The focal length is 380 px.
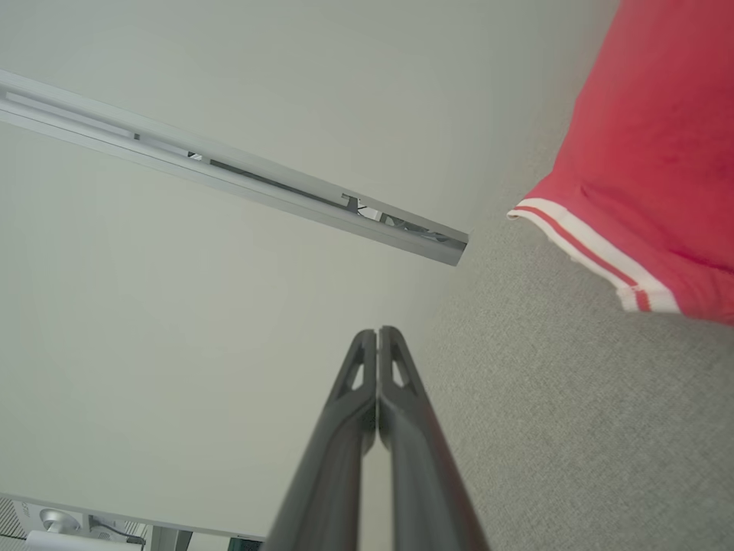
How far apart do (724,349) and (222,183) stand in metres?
0.710

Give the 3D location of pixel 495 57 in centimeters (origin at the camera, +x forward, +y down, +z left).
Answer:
(63.0, -35.6, -20.9)

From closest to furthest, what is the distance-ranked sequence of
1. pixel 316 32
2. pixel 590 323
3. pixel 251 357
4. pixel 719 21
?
pixel 719 21 → pixel 590 323 → pixel 316 32 → pixel 251 357

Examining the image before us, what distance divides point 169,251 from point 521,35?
0.721 meters

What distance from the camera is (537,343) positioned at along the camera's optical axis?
23.6cm

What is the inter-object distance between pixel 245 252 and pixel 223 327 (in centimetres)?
17.3

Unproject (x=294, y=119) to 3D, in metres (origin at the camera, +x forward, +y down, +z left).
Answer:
(0.657, -0.264, 0.122)

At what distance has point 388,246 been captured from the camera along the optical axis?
738 mm

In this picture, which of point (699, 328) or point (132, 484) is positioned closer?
point (699, 328)

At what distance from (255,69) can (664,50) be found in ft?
2.042

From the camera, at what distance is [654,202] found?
0.442 ft

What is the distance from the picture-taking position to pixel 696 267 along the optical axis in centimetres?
11.7

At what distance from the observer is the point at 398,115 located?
65.7 cm

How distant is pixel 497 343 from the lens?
10.96 inches

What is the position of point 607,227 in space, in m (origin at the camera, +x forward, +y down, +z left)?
(0.152, -0.020, -0.098)

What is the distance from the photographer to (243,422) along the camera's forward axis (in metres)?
0.866

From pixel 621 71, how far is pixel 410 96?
0.532m

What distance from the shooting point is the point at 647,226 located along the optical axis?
0.137 m

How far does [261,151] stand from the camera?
0.674 m

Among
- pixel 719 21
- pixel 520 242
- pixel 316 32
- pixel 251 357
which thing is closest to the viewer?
pixel 719 21

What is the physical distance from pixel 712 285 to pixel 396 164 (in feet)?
2.000

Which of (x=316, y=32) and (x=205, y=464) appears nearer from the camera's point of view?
(x=316, y=32)
